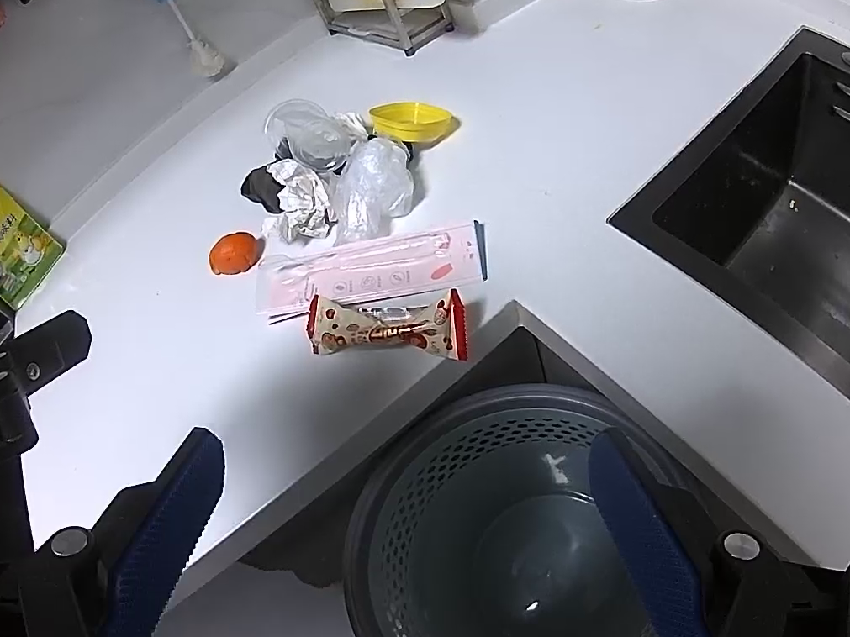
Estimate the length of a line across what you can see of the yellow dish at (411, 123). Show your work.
Actual size ≈ 7.5 cm
Opposite edges: (372, 122), (452, 122)
Apparent size = 452 - 372 = 80 px
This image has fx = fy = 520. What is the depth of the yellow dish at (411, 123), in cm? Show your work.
Depth = focal length * actual size / apparent size = 520 * 7.5 / 80 = 48.8 cm
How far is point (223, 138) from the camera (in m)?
0.647
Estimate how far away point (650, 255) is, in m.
0.338
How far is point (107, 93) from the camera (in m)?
0.598
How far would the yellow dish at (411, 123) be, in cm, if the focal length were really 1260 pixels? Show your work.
Depth = focal length * actual size / apparent size = 1260 * 7.5 / 80 = 118.1 cm
